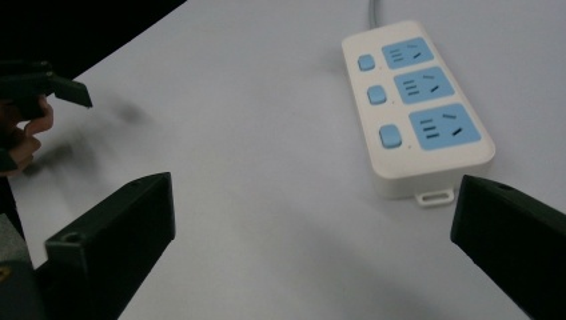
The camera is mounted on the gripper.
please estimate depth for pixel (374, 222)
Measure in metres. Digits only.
0.191
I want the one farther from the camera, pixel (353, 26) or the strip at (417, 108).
pixel (353, 26)
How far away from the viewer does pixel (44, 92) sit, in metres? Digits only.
0.292
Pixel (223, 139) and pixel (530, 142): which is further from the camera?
pixel (223, 139)
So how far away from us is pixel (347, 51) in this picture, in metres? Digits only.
0.262
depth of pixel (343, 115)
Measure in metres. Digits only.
0.254
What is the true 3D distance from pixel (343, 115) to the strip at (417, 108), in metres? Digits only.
0.068
